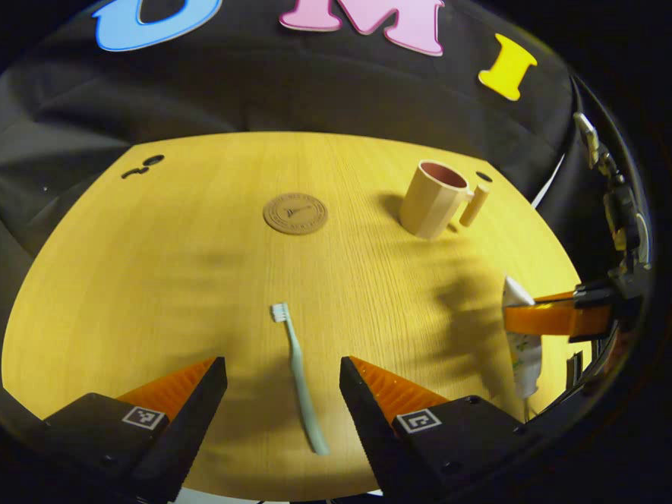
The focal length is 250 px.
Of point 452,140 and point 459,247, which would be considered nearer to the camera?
point 459,247

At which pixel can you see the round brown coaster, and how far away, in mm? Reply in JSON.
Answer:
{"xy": [295, 213], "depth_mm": 366}

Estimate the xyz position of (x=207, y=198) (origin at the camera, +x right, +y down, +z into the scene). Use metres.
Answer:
(-0.212, -0.105, 0.358)

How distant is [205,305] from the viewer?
0.793 ft

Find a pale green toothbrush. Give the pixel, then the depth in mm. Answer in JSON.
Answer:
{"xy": [299, 374], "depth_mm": 206}

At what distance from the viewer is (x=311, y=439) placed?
0.522 feet

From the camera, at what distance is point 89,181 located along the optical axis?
1.266 feet

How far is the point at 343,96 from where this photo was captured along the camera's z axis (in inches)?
18.11

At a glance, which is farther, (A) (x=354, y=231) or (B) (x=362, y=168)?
(B) (x=362, y=168)

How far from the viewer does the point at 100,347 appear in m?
0.165

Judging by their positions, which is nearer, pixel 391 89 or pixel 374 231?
pixel 374 231

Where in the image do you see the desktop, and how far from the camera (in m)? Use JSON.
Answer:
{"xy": [143, 279], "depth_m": 0.241}

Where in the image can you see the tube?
[522, 340]

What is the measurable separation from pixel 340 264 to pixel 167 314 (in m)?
0.228

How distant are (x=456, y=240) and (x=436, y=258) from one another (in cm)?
7.6

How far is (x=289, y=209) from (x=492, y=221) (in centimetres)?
43.7

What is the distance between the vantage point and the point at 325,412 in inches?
7.39

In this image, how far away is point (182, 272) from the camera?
26.2cm

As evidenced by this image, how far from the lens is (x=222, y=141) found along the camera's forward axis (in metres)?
0.494

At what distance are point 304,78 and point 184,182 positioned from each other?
14.36 inches

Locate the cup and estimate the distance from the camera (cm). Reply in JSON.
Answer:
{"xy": [436, 197], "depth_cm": 31.4}

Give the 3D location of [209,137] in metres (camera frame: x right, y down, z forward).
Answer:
(-0.311, -0.346, 0.502)
